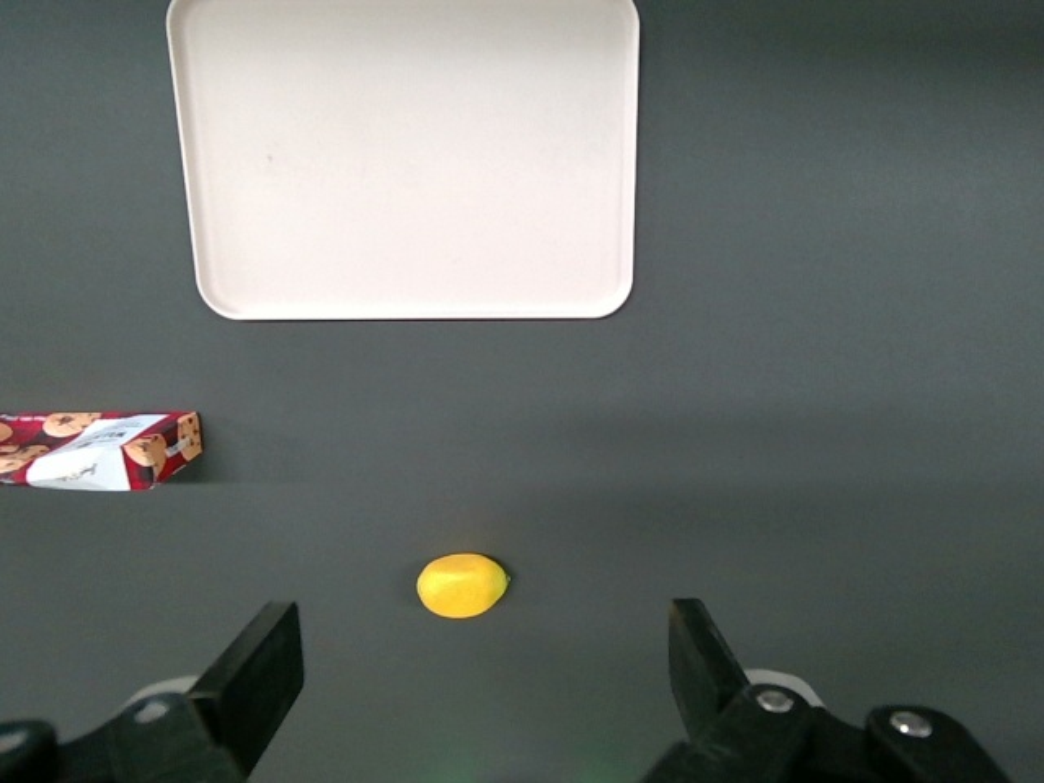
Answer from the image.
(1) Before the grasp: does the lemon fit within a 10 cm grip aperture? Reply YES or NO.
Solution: YES
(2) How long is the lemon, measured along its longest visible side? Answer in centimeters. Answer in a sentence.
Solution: My estimate is 8.3 cm.
